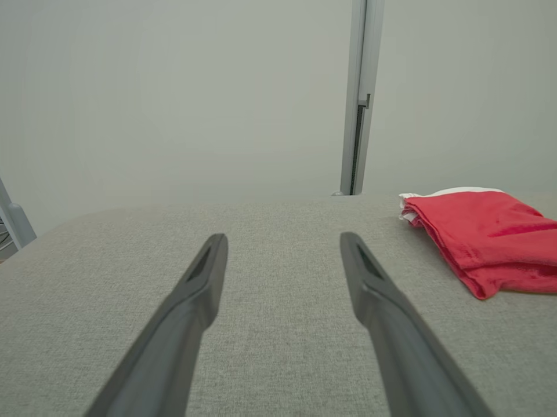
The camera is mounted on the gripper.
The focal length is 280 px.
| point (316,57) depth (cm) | 68.9 |
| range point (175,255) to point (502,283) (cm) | 34.3 |
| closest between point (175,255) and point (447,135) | point (175,255) |
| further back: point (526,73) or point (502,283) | point (526,73) |
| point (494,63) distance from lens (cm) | 66.7 |
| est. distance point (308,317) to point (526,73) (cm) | 85.2 |
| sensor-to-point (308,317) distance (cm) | 24.1 |
